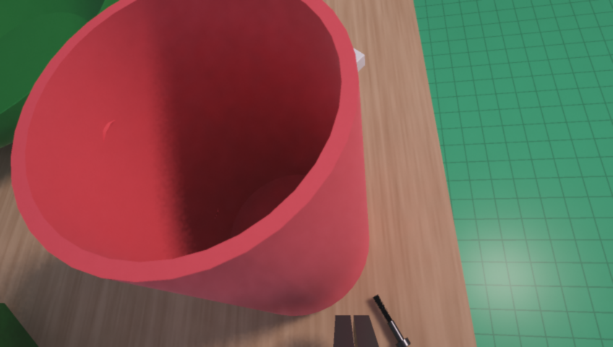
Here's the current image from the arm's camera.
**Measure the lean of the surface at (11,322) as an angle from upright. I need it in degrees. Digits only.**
0

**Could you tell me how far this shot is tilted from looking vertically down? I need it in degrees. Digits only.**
26

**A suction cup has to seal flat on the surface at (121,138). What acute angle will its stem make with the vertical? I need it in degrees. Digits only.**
90

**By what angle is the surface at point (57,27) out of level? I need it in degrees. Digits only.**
0

